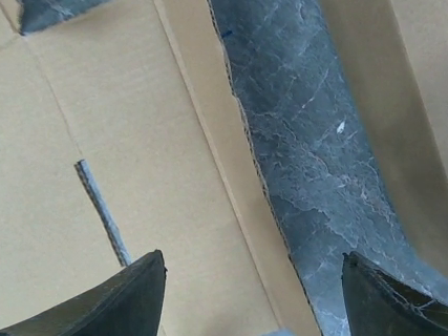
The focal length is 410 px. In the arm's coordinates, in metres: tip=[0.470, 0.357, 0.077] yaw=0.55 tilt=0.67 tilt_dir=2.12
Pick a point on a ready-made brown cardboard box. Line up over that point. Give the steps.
Ready-made brown cardboard box: at (121, 90)
Going straight down, the gripper lands at: (252, 223)
Error right in the picture ≈ -0.061 m
Error up in the picture ≈ 0.065 m
Picture right, in the arm's axes = (cos(yaw), sin(yaw)) = (cos(0.55), sin(0.55)) = (0.853, 0.523)
Picture up, in the arm's axes = (-sin(yaw), cos(yaw)) = (-0.523, 0.853)
Move = error right × picture right + error up × picture up = -0.061 × (0.853, 0.523) + 0.065 × (-0.523, 0.853) = (-0.086, 0.024) m
New position = tip + move = (0.470, 0.357) + (-0.086, 0.024) = (0.384, 0.381) m
Length of the move = √((-0.086)² + 0.024²) = 0.089 m
Already lined up (within 0.02 m)? 0.089 ≥ 0.02, so no
